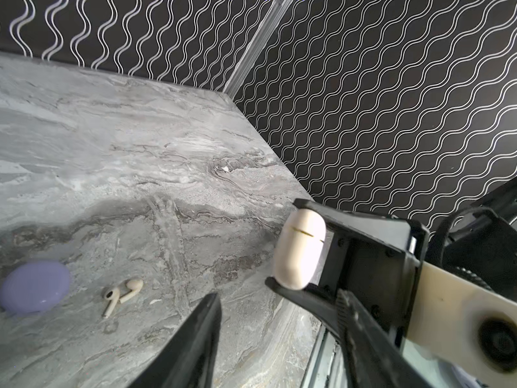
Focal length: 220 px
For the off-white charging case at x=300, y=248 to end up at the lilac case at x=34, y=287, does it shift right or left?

Left.

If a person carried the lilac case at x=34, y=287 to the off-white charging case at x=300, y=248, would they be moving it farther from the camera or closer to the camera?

Closer.

